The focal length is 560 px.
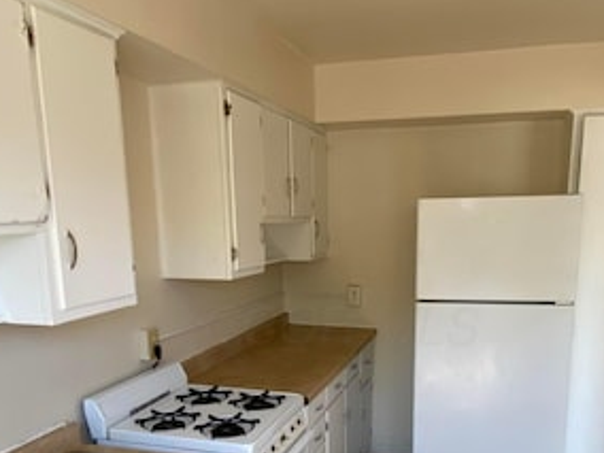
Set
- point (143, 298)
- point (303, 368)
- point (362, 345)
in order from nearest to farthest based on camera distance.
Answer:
1. point (143, 298)
2. point (303, 368)
3. point (362, 345)

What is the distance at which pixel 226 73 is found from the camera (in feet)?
7.63

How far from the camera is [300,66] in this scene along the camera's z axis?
3154 millimetres

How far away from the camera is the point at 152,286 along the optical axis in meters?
2.29

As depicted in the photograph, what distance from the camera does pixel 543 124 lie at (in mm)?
3267

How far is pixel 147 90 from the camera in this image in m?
2.32

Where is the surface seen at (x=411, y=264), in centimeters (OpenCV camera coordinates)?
(68, 25, 346)

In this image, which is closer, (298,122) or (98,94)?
(98,94)

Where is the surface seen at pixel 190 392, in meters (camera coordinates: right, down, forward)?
(-0.45, 0.69, 2.25)

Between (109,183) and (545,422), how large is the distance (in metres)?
2.16

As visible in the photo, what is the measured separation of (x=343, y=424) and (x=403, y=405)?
0.83 metres

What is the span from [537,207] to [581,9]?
80 cm

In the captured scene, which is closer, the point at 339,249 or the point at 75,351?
the point at 75,351

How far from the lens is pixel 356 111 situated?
10.7 feet

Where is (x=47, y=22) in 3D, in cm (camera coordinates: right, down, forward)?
(-58, -45, 146)

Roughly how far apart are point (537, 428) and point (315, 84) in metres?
2.18

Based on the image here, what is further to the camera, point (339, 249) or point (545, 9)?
point (339, 249)

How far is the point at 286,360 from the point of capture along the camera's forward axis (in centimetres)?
283

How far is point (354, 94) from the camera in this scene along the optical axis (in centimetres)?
326

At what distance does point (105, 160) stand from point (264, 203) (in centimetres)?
99

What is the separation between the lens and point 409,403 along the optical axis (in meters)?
3.48

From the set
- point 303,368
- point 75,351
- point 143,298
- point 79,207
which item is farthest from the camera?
point 303,368

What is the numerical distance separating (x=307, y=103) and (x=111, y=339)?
68.8 inches
